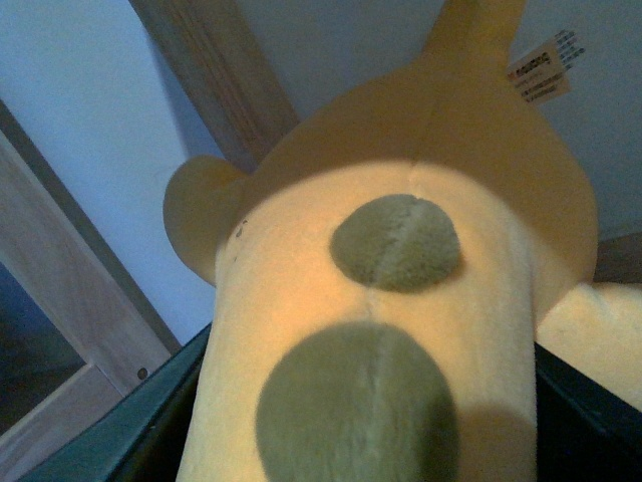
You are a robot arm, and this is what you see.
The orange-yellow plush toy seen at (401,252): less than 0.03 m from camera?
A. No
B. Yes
A. No
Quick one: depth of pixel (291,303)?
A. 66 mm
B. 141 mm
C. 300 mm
A. 66 mm
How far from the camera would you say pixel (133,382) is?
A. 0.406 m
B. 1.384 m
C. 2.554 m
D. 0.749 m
A. 0.406 m
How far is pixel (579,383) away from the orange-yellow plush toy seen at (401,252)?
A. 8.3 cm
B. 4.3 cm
B. 4.3 cm
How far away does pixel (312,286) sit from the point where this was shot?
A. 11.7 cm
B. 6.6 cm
B. 6.6 cm
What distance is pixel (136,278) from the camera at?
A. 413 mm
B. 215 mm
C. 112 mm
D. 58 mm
A. 413 mm
